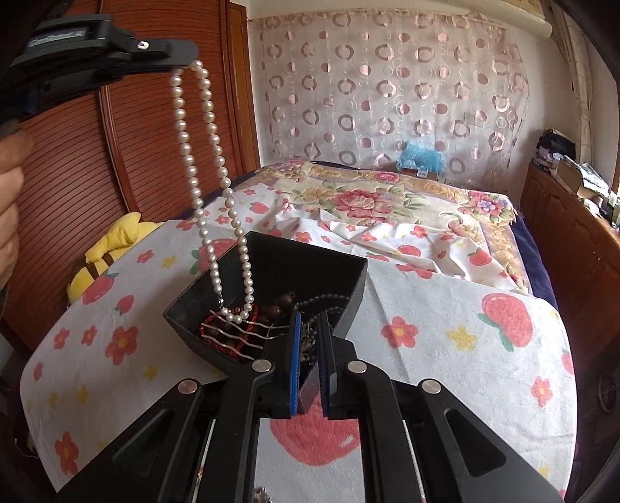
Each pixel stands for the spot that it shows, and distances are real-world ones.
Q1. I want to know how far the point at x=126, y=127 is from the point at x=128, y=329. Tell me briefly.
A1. About 82cm.

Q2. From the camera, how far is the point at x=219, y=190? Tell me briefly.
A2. About 111cm.

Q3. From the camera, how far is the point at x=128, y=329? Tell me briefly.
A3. Roughly 22cm from the viewpoint.

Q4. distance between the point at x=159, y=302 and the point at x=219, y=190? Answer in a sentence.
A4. It comes to 99cm.

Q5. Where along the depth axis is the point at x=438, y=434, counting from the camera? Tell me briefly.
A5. About 4cm from the camera.

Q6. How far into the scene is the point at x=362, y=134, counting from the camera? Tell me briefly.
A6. Roughly 174cm from the viewpoint.

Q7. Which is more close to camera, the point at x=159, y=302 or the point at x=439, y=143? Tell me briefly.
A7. The point at x=159, y=302, I think.

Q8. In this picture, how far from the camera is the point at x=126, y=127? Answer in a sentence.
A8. The point at x=126, y=127 sits about 58cm away.

